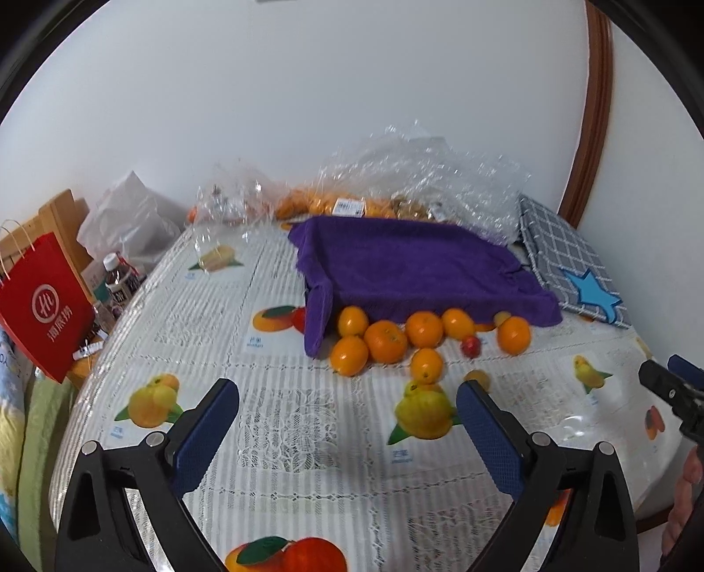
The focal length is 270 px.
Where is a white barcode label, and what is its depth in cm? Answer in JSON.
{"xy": [346, 207], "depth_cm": 48.9}
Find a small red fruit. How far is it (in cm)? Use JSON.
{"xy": [470, 346], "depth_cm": 25.3}
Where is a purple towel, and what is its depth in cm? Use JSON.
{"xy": [392, 269], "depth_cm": 37.1}
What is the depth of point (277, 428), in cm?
19.2
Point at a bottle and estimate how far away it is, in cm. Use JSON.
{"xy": [121, 280], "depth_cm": 34.3}
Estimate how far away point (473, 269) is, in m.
0.391
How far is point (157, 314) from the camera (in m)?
0.274
